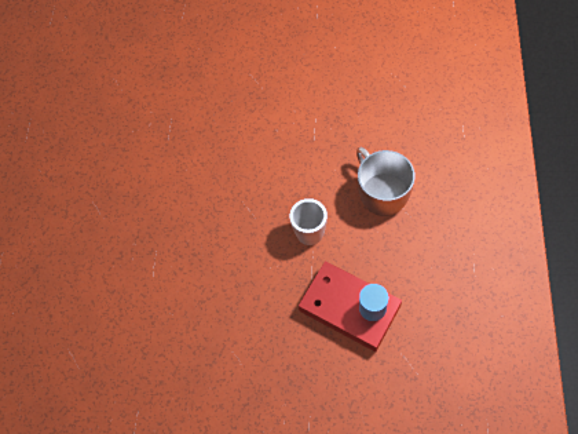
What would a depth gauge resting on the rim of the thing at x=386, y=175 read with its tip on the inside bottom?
6.5 cm

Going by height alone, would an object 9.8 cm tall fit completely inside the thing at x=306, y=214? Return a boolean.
False

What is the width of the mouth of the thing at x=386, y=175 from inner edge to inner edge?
8.3 cm

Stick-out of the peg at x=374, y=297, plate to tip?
4.8 cm

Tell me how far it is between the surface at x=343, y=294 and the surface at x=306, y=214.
14.6 cm

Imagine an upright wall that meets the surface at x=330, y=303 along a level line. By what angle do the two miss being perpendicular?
0°

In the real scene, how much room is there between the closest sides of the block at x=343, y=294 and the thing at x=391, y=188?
11.3 cm

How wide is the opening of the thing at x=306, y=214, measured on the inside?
4.8 cm

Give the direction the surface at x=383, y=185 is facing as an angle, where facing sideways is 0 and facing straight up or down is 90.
90°

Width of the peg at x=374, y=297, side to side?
4.2 cm

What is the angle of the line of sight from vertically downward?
25°

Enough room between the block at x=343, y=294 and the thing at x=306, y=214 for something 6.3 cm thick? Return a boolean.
False

